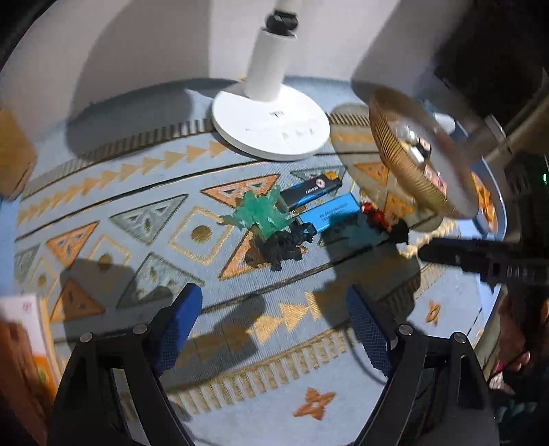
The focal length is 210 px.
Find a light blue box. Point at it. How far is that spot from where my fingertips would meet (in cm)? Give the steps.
Where the fingertips would meet: at (271, 283), depth ~ 13.1 cm
Light blue box: at (329, 214), depth ~ 20.9 cm
Forward = object depth - fingertip depth = 20.9 - 13.1 = 7.8 cm
Right of the fingertips ~ 5.8 cm
Down from the fingertips ~ -4.9 cm
Distance = sqrt(forward**2 + right**2 + down**2) = sqrt(7.8**2 + 5.8**2 + (-4.9)**2) = 10.9 cm
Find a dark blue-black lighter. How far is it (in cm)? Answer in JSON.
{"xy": [314, 188], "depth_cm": 21.8}
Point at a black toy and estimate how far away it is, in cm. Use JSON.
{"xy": [286, 245], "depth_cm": 17.8}
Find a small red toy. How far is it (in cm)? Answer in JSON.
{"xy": [375, 214], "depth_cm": 21.8}
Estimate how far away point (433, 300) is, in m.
0.219
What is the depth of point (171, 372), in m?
0.131
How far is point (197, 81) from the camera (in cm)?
24.9
